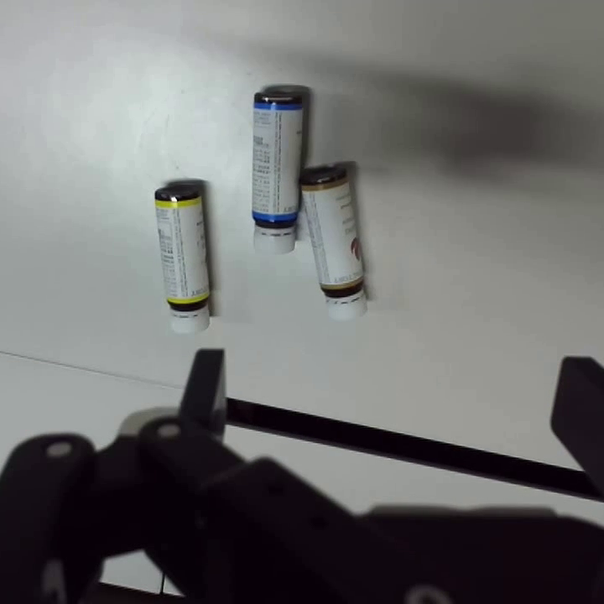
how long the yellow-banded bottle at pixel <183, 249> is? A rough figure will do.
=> The maximum extent of the yellow-banded bottle at pixel <183, 249> is roughly 8 cm.
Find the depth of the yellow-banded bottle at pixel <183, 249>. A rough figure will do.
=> The depth of the yellow-banded bottle at pixel <183, 249> is 32 cm.
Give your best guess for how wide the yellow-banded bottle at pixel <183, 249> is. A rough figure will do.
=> The yellow-banded bottle at pixel <183, 249> measures 2 cm across.
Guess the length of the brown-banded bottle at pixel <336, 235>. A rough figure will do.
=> The length of the brown-banded bottle at pixel <336, 235> is about 8 cm.
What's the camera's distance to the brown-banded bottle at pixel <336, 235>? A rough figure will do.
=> From the viewpoint of this photo, the brown-banded bottle at pixel <336, 235> is 31 cm away.
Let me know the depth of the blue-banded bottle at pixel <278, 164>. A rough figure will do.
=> The distance between the lens and the blue-banded bottle at pixel <278, 164> is 30 cm.
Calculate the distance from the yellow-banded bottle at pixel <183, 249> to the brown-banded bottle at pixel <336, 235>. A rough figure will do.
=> The brown-banded bottle at pixel <336, 235> lies at a distance from the yellow-banded bottle at pixel <183, 249> of about 8 cm.
